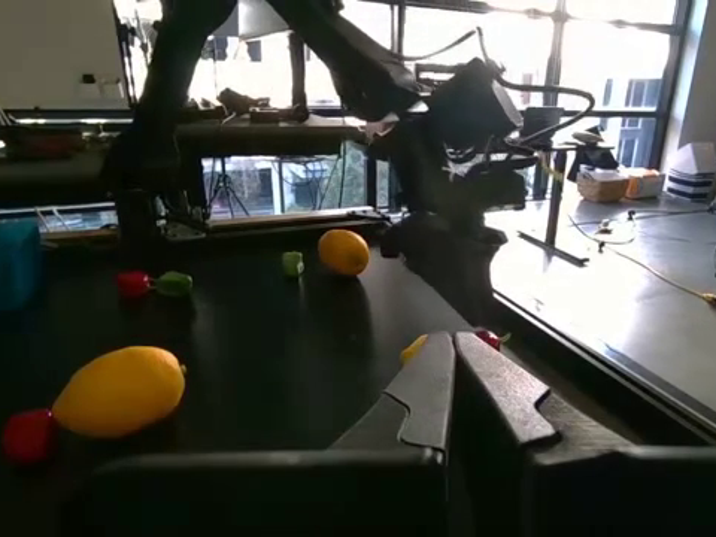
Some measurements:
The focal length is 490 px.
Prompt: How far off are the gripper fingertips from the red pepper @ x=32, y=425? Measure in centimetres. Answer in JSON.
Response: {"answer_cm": 33.8}

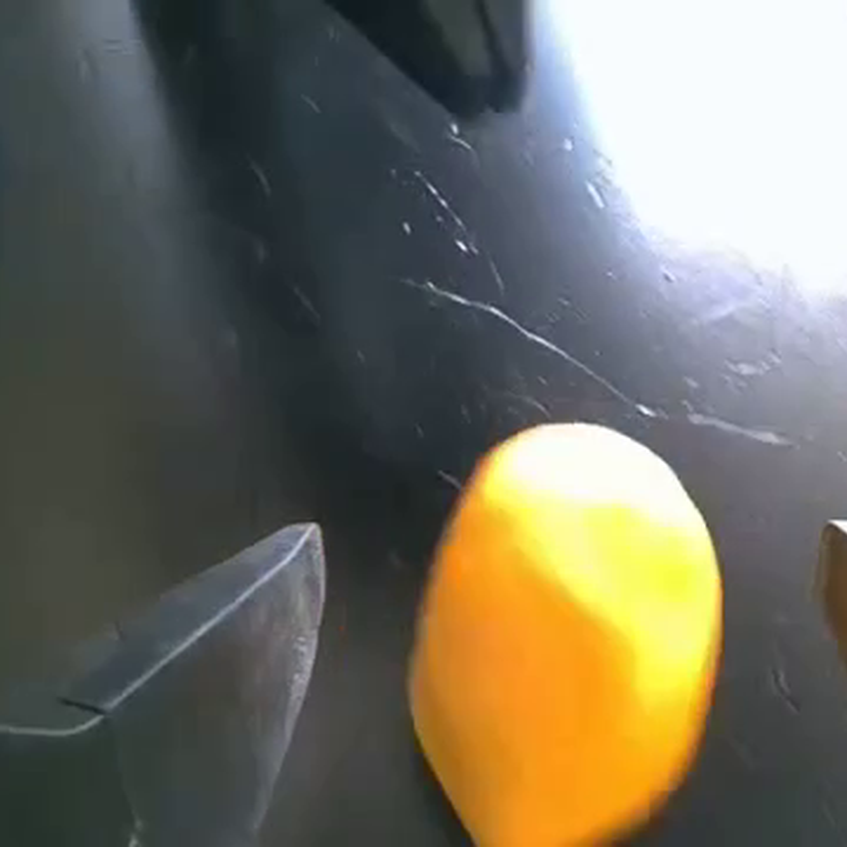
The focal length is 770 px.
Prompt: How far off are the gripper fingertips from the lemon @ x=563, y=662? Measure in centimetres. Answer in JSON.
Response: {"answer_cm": 1.9}

